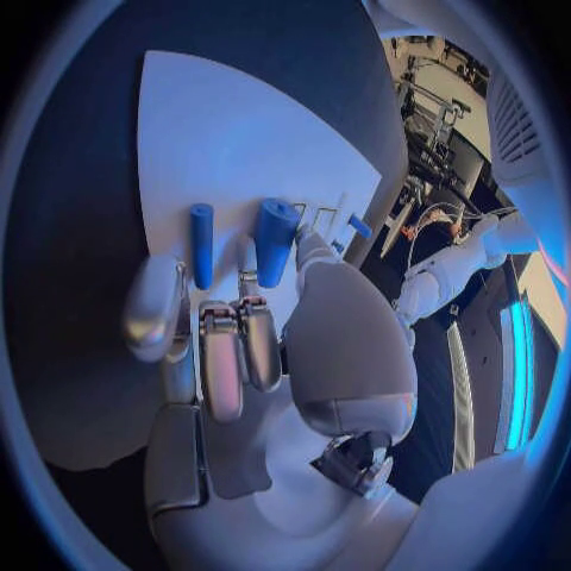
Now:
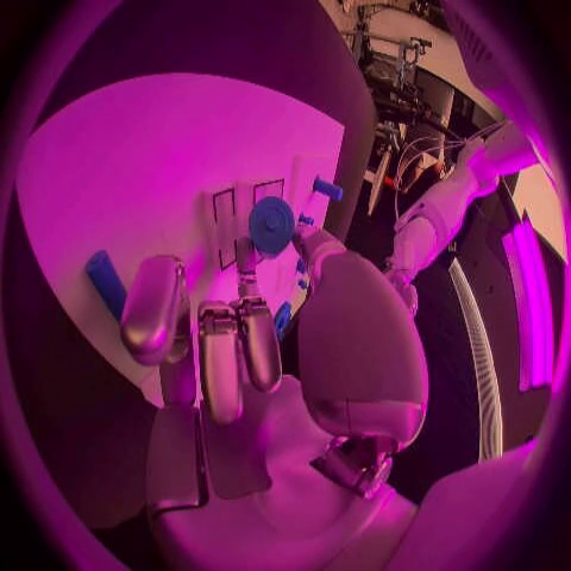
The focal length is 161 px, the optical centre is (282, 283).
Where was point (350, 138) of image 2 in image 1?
[383, 186]
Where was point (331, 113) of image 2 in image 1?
[374, 164]
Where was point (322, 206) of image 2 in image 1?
[349, 237]
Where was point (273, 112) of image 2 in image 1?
[338, 155]
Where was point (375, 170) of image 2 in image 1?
[395, 217]
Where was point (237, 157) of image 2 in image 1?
[308, 182]
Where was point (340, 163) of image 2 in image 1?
[370, 206]
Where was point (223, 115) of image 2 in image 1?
[309, 148]
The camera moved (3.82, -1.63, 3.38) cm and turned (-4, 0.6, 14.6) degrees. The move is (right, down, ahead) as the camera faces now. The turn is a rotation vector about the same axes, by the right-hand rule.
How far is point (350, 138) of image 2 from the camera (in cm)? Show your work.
Match in image 1: (383, 186)
Lens distortion: too large to triangulate
Depth: about 28.3 cm
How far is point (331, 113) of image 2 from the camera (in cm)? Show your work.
Match in image 1: (374, 164)
Lens distortion: too large to triangulate
Depth: about 18.5 cm
